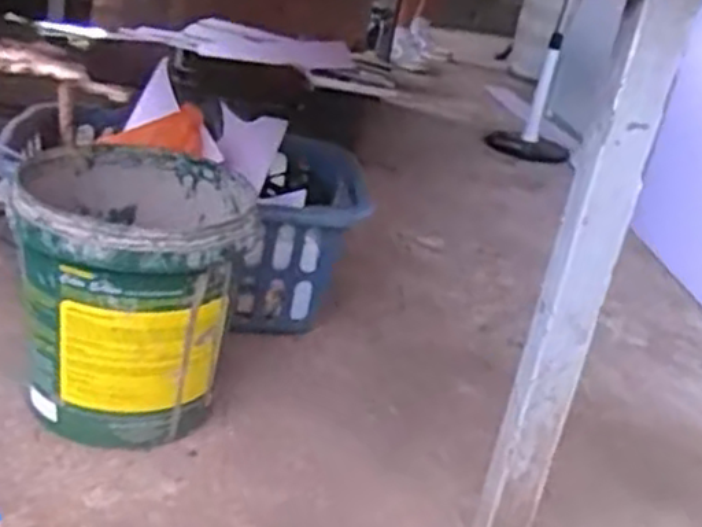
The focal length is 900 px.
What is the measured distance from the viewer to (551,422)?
3.170ft

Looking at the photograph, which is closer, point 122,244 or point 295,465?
point 122,244

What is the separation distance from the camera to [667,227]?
2088 mm

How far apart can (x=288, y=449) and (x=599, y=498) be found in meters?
0.448

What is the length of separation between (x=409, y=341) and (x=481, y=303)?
9.47 inches

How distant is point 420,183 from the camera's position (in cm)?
233.7

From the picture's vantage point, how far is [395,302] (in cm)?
172.9

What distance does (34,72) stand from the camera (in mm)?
2724

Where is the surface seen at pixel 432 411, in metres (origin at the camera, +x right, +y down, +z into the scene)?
(0.127, 0.230, 1.398)

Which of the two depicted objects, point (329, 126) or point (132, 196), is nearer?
point (132, 196)

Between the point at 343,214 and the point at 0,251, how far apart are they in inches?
25.01

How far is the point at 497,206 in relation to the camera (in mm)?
2389

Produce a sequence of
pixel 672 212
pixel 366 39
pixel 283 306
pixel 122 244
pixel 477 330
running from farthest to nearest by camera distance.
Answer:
1. pixel 366 39
2. pixel 672 212
3. pixel 477 330
4. pixel 283 306
5. pixel 122 244

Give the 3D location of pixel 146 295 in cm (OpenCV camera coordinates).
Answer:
(-24.3, 3.8, 106.7)

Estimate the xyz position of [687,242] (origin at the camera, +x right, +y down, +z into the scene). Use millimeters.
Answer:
(765, -48, 2029)

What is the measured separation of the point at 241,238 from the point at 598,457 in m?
0.653

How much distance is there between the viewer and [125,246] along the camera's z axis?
1.016 meters

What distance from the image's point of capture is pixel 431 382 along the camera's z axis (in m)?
1.492

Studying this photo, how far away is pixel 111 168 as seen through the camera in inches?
49.49

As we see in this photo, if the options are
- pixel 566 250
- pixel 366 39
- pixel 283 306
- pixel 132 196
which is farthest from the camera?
pixel 366 39

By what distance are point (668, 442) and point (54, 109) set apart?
119.7cm

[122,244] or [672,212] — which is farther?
[672,212]

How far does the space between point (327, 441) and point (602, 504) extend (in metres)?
0.397
